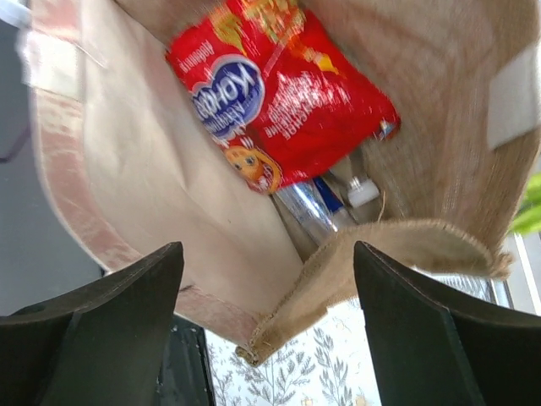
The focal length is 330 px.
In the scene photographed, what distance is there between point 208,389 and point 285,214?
240 millimetres

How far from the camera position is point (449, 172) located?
0.203 meters

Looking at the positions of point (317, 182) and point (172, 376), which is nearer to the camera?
point (317, 182)

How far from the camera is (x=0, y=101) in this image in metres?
0.494

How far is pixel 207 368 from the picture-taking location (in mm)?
416

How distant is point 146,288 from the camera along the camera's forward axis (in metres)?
0.104

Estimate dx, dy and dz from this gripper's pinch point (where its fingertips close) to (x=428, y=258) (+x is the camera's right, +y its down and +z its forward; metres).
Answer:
(0.084, 0.008, 0.024)

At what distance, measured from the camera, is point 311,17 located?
299 millimetres

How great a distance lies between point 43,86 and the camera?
0.706ft

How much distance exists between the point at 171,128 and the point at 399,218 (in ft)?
0.838

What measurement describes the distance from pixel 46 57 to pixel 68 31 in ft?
0.086

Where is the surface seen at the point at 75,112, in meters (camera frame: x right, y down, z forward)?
(-0.137, -0.066, 0.231)

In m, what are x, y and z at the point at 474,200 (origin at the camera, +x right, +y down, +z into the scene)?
(0.106, -0.003, 0.170)

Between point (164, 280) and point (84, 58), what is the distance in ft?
0.663

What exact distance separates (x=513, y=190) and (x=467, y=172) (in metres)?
0.042

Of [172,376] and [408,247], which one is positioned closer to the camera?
[408,247]

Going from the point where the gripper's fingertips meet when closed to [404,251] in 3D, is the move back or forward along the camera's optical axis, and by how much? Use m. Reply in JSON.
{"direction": "forward", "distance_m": 0.028}

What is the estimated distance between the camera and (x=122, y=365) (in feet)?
0.288

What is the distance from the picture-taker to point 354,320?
0.390 meters

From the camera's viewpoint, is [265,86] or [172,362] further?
[172,362]

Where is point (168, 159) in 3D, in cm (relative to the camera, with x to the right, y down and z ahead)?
(-9.6, -4.4, 31.0)

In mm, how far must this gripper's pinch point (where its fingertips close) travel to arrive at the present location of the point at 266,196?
252

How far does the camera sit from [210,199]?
1.145 ft

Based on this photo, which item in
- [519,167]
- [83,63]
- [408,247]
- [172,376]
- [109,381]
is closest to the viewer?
[109,381]

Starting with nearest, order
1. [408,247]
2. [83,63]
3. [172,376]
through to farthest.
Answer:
[408,247], [83,63], [172,376]

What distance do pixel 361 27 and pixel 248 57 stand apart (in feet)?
0.313

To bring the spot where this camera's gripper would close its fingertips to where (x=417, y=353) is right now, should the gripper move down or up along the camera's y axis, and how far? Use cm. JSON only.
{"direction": "down", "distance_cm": 1.8}
